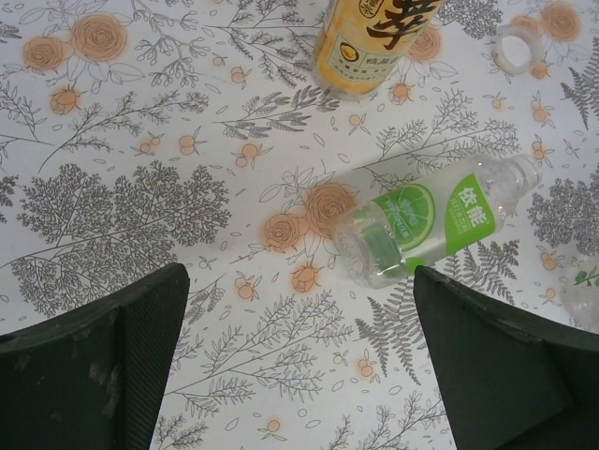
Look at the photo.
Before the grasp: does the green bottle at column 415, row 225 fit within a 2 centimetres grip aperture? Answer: No
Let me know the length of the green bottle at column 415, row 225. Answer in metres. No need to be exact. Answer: It's 0.17 metres long.
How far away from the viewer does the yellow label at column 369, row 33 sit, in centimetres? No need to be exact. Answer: It's 21 centimetres away.
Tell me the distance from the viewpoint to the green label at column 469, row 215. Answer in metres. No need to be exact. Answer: Its depth is about 0.24 metres.
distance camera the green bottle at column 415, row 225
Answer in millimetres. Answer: It's 235 millimetres away.
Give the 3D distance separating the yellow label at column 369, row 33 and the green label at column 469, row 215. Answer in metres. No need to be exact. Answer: Around 0.13 metres, point to point.
